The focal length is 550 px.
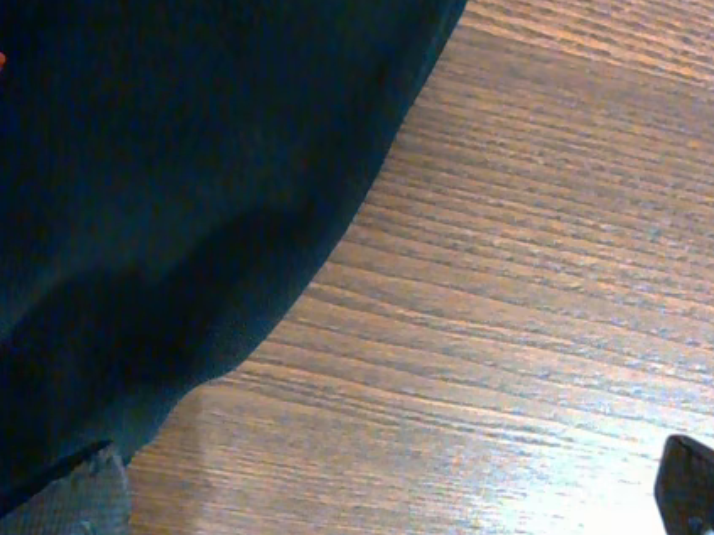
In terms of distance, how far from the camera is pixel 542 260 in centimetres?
14.2

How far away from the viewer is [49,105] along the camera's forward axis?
0.126 meters

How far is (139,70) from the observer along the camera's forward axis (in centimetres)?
12.7

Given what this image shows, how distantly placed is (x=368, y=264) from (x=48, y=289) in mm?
76

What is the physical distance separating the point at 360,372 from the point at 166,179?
0.221 feet

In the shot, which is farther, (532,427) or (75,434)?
(532,427)

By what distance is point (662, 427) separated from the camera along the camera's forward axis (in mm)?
147

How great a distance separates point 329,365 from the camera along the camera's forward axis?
0.145 m

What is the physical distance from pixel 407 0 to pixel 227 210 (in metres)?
0.065

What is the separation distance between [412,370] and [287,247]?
47 mm

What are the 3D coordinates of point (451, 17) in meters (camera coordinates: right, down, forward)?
(0.023, -0.060, 0.131)

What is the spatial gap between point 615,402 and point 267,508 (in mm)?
100

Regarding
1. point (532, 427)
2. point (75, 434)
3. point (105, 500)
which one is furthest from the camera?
point (532, 427)

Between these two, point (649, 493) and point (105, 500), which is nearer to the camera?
point (105, 500)

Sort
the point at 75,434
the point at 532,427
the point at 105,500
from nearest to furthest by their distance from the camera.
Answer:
the point at 105,500 < the point at 75,434 < the point at 532,427

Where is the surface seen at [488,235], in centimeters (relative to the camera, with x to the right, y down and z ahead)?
(3.4, -0.8, 14.1)

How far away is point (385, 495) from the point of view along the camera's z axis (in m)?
0.149

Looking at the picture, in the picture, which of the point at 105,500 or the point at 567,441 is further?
the point at 567,441

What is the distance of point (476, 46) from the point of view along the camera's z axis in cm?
13.6

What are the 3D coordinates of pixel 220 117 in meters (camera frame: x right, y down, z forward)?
(-0.031, -0.035, 0.130)

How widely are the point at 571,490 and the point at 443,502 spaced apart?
37mm

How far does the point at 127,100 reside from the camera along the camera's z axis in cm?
12.8

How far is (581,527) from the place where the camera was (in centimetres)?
15.0
